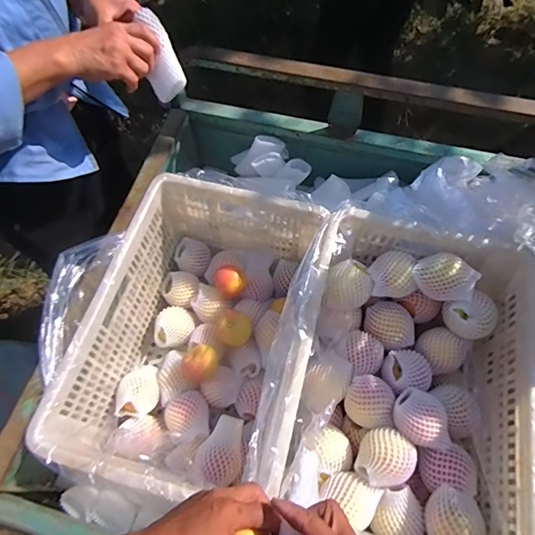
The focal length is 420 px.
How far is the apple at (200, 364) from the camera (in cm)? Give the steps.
Edges: (185, 378), (214, 349)
Physical size ~ 8.1 cm
Size in pixels = sqrt((214 - 185)**2 + (378 - 349)**2) = 41 px
Distance from the camera = focal length * physical size / size in pixels = 420 * 8.1 / 41 = 83.0 cm
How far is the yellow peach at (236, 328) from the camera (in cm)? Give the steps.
Edges: (234, 309), (234, 348)
Physical size ~ 7.9 cm
Size in pixels = 348 - 309 = 39 px
Distance from the camera = focal length * physical size / size in pixels = 420 * 7.9 / 39 = 85.1 cm
